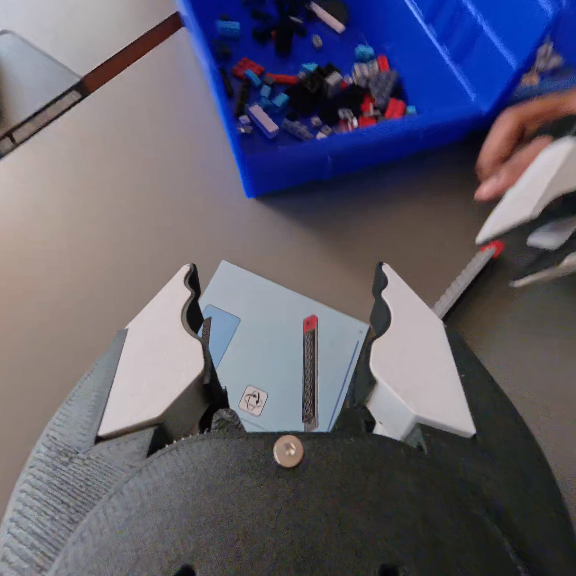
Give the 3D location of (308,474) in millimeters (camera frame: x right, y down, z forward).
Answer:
(4, 36, 47)

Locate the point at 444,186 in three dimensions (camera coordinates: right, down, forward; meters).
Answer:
(0.150, -0.097, 0.232)

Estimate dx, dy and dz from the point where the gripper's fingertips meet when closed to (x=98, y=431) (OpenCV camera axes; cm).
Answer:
(-4.5, 5.0, -9.5)

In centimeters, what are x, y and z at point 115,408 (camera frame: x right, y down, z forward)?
(-4.4, 3.1, 6.2)

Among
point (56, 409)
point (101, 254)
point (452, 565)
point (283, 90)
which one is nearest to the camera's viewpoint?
point (452, 565)

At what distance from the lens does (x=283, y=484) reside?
0.150 feet

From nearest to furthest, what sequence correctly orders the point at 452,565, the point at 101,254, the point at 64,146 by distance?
the point at 452,565
the point at 101,254
the point at 64,146

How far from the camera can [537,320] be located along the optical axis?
0.663 ft

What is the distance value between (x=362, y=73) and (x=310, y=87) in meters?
0.055

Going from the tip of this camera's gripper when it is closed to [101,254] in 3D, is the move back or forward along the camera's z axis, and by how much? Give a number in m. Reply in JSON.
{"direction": "forward", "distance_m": 0.034}

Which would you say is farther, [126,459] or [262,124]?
[262,124]

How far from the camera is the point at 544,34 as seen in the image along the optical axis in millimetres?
152

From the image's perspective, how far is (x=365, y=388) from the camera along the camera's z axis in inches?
2.83

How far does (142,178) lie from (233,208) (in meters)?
0.082

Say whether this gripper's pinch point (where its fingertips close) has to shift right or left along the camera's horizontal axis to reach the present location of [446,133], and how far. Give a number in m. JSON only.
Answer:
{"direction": "right", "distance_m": 0.129}

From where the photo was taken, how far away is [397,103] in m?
0.233

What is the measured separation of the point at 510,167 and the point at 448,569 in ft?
0.721

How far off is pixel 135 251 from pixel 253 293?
98 millimetres

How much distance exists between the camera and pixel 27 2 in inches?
9.66

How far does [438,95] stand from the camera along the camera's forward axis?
0.216 metres

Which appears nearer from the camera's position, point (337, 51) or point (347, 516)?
point (347, 516)

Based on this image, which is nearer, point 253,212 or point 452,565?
point 452,565

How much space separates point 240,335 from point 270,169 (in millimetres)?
118

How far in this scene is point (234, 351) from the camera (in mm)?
175

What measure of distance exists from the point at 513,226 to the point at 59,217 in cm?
31.7

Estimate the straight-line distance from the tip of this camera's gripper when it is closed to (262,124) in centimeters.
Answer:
14.9

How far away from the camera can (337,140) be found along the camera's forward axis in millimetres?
170
